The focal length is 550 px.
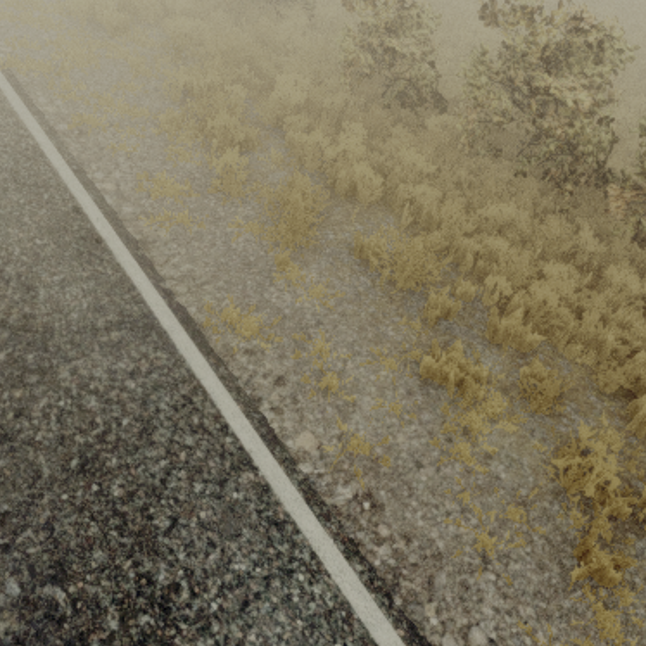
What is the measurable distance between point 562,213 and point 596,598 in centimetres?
593

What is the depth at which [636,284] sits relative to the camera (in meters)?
6.81

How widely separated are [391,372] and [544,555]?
228 cm

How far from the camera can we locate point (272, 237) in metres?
7.25

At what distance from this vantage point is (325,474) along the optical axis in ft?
16.6

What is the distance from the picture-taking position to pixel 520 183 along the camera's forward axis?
8.53 meters

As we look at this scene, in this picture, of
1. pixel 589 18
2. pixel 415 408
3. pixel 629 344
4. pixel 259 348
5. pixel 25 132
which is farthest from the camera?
pixel 25 132

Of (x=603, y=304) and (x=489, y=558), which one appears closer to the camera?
(x=489, y=558)

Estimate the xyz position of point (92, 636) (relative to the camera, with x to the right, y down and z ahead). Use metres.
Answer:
(-1.50, 2.06, 3.90)

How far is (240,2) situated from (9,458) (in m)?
11.8

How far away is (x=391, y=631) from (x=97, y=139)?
7.71 m

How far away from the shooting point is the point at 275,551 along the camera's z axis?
14.5ft

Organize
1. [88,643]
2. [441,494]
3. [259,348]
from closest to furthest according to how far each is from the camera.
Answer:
[88,643] < [441,494] < [259,348]

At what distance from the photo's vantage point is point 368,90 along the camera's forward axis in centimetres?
1039

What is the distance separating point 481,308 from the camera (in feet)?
22.4

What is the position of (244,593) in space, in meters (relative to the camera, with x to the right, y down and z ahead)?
(-0.55, 1.96, 4.17)

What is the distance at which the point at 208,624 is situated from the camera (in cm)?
401

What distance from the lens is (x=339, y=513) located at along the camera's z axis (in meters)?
4.81

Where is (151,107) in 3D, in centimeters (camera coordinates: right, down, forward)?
(-280, -358, 935)

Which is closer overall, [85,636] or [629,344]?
[85,636]

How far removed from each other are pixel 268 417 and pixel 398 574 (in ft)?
6.03

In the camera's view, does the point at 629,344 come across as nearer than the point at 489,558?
No

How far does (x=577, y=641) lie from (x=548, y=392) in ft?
7.20
